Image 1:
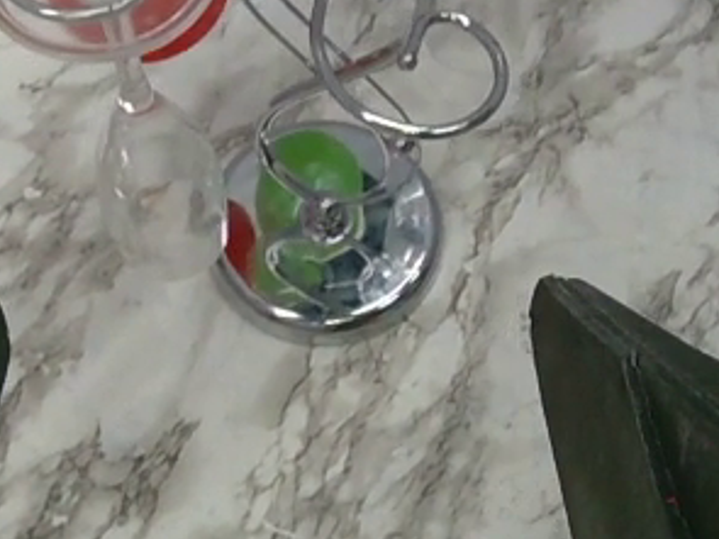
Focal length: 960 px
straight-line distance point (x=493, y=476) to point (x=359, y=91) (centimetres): 26.5
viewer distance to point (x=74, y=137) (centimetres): 62.2
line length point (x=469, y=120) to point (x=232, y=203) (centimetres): 16.2
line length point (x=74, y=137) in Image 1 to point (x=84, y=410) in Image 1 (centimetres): 18.4
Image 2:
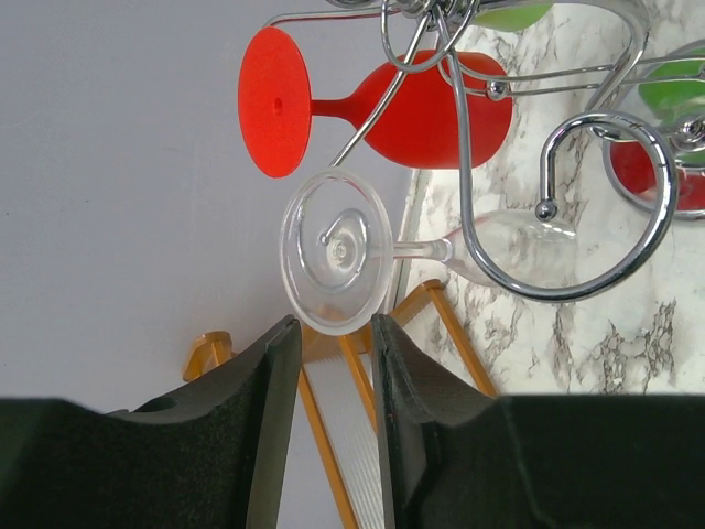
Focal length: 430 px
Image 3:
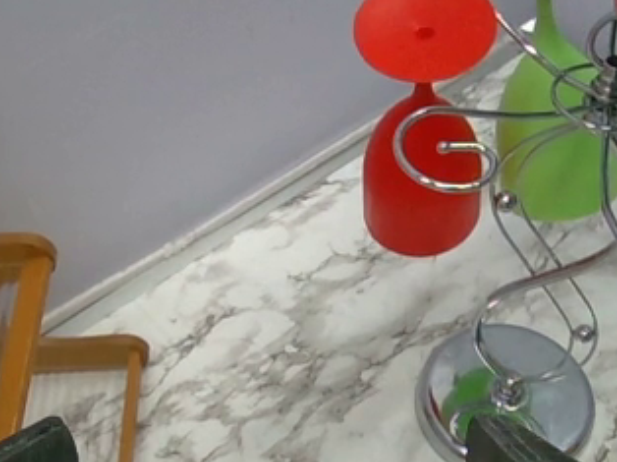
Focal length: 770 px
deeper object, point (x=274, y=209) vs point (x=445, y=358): point (x=274, y=209)
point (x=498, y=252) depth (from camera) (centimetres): 75.8
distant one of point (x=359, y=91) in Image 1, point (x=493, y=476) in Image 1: point (x=359, y=91) in Image 1
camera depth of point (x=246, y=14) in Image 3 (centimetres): 70.3
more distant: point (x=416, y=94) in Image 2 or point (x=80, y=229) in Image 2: point (x=80, y=229) in Image 2
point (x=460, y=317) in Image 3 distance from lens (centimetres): 70.8
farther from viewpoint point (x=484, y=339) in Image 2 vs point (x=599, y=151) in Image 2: point (x=484, y=339) in Image 2
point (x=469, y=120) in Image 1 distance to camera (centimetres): 61.8
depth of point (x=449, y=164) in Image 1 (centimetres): 62.7
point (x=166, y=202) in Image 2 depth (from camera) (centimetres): 46.5
